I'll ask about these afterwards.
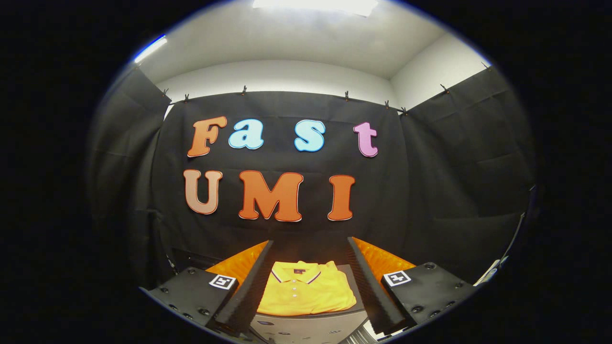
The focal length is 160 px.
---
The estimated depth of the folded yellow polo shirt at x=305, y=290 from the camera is 34.6 cm.
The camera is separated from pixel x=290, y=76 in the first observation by 166.6 cm.
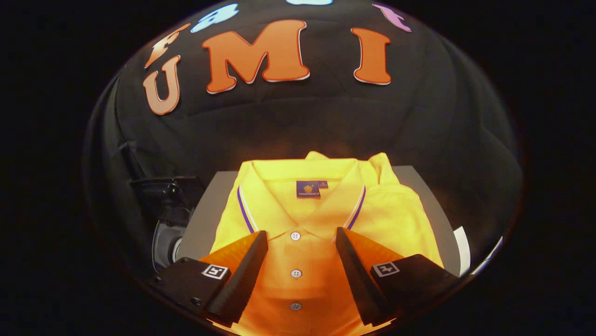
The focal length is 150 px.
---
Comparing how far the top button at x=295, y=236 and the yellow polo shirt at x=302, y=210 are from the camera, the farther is the yellow polo shirt.
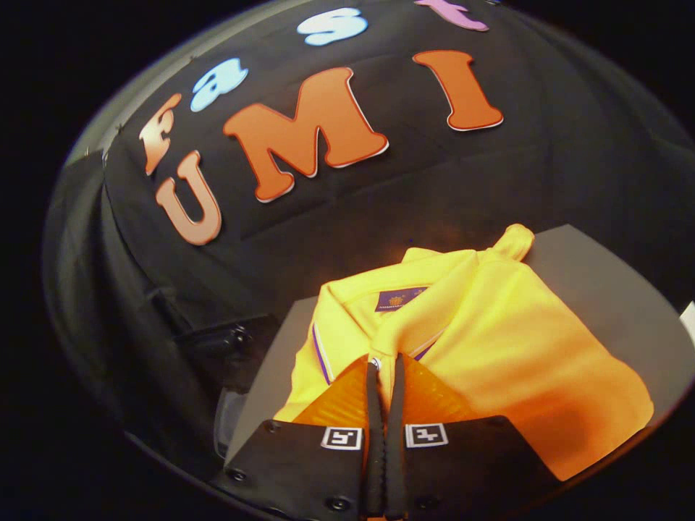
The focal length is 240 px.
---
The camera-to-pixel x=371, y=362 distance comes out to 12.8 cm.
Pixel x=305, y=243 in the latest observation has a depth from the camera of 69.2 cm.
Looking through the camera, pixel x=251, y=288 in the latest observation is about 84.2 cm away.
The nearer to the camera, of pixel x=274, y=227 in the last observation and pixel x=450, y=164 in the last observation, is pixel x=450, y=164 in the last observation.
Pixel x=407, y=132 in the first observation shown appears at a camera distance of 116.1 cm.
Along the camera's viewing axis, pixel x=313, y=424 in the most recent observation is 7.3 cm out.
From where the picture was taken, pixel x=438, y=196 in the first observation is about 79.8 cm away.
